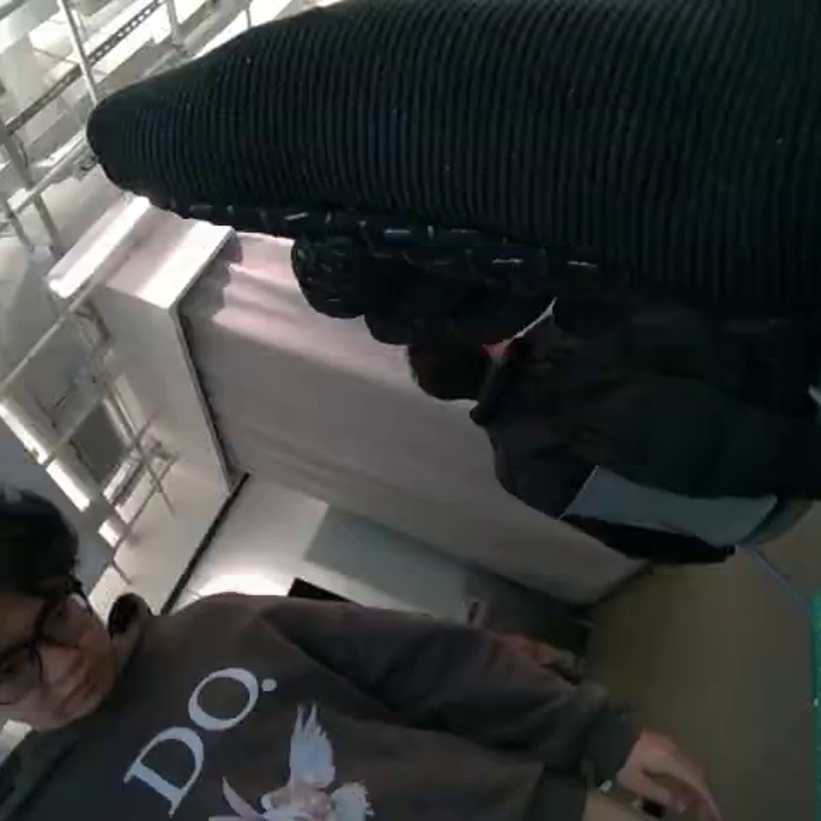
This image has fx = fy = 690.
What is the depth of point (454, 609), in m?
4.344
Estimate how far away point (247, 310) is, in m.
3.214
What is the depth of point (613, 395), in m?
1.160
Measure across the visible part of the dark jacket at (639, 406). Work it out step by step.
Physical size ≈ 60.2 cm
Edge pixels: (472, 418), (805, 396)
Apparent size = √((805 − 472)² + (418 − 396)²) = 334 px
